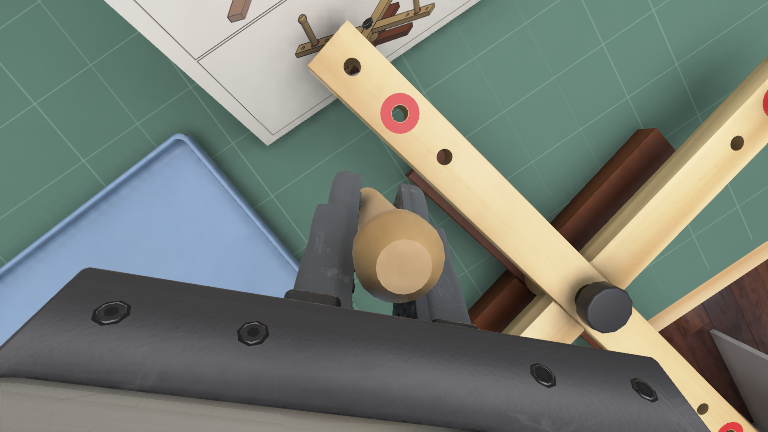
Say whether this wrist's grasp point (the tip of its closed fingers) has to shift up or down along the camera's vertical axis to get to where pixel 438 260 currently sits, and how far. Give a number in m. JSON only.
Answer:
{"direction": "down", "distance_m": 0.017}

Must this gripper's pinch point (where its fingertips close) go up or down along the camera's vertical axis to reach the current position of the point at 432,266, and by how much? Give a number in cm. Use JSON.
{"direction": "down", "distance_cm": 1.8}

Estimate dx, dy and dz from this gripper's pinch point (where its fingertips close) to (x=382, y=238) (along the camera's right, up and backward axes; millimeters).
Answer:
(3, -12, 77)

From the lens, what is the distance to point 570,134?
316 mm

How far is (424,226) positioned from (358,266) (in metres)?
0.017

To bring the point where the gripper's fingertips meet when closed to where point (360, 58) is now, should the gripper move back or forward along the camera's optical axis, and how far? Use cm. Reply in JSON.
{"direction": "forward", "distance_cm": 6.6}

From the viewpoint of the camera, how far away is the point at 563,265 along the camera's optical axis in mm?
257

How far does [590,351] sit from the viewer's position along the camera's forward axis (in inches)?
2.84

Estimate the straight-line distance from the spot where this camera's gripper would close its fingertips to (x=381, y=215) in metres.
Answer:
0.071

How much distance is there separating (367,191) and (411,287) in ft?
0.296

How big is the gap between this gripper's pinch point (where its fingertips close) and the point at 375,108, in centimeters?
9.3

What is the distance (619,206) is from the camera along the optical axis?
0.311 metres

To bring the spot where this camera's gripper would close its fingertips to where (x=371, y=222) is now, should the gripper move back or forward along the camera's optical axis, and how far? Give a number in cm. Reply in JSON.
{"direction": "back", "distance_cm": 7.2}

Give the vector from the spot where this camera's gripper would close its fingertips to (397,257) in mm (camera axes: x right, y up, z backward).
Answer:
(6, -16, 77)

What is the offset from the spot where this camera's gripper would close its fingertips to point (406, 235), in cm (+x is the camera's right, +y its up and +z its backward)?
(0.8, -1.1, 7.7)

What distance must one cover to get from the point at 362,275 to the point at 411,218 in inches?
0.65

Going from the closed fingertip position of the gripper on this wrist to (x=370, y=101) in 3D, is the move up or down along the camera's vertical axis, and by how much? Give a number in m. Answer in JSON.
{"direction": "up", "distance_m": 0.064}

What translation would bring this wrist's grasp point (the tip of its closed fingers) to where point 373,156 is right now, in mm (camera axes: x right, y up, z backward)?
(-5, 42, -149)

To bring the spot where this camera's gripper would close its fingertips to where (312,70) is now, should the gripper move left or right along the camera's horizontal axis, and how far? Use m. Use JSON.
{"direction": "left", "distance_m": 0.040}

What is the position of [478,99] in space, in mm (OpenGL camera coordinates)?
(79, 98, -302)
